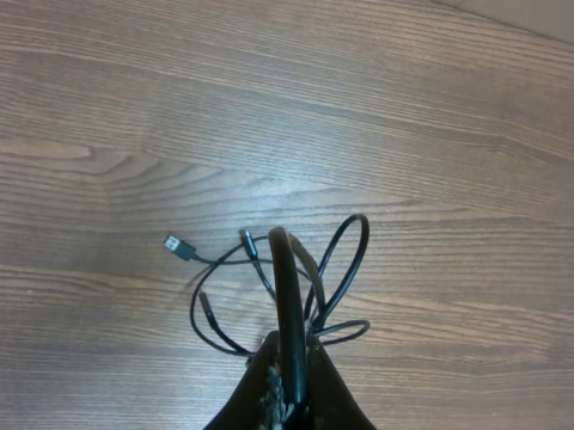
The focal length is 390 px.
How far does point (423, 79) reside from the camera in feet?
1.576

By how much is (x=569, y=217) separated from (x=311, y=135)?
0.391 m

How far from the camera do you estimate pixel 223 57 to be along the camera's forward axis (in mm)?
424

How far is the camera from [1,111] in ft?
1.232

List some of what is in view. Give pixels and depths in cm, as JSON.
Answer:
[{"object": "plug", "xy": [179, 249], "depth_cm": 40.8}]

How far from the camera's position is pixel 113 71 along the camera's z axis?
398 millimetres

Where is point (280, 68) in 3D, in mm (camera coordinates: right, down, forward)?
(-7, -165, 438)

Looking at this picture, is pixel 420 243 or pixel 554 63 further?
pixel 554 63

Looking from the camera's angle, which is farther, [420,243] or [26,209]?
[420,243]

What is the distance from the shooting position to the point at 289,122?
17.31 inches

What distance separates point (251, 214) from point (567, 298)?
45.6 centimetres

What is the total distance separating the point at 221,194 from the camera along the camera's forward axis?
1.380 ft

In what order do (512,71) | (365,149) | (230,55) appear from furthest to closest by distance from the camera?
(512,71), (365,149), (230,55)

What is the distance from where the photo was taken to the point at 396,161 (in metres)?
0.469

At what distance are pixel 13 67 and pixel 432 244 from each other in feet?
1.603

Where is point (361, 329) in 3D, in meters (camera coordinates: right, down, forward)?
(0.088, 0.134, 0.454)

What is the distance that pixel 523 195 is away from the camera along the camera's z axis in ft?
1.678

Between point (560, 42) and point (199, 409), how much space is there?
667 millimetres
